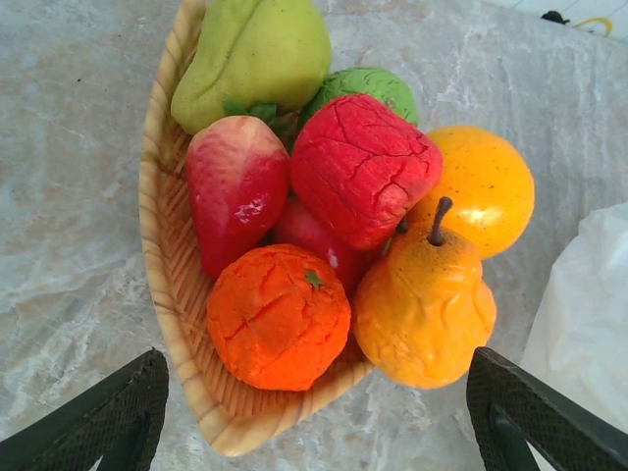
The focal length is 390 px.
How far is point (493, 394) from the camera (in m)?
0.082
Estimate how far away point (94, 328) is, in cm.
18.9
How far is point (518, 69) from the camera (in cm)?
39.2
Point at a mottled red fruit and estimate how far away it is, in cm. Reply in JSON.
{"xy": [363, 167], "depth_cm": 14.2}
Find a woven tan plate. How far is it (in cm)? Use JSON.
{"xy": [238, 416], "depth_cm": 14.9}
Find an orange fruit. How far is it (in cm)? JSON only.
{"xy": [487, 179], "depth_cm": 18.8}
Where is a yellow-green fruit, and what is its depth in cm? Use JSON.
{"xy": [265, 49], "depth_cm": 17.3}
